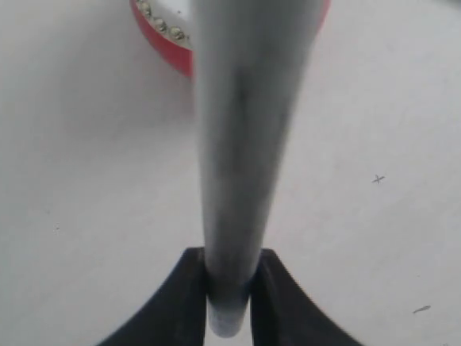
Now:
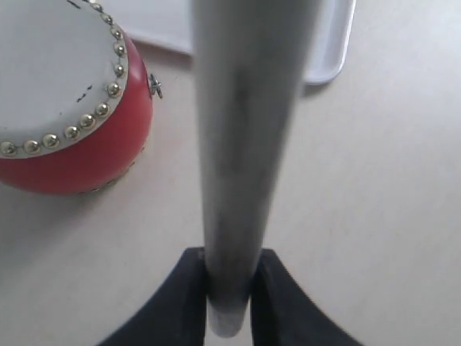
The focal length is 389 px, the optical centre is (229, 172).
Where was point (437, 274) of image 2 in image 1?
out of view
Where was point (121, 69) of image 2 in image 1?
out of view
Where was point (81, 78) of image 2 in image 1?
out of view
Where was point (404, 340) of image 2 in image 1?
out of view
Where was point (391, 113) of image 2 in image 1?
out of view
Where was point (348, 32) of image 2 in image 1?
out of view
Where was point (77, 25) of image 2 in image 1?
out of view
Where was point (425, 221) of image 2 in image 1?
out of view
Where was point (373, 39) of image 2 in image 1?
out of view
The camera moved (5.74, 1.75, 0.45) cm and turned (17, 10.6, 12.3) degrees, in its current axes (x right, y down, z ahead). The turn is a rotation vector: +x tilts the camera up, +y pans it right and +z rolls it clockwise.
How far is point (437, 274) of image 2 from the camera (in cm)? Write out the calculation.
Match in image 1: out of view, so can't triangulate
Depth by eye ≈ 32.1 cm
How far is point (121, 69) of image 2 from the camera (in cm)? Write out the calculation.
Match in image 1: out of view, so can't triangulate
Depth by eye ≈ 24.9 cm
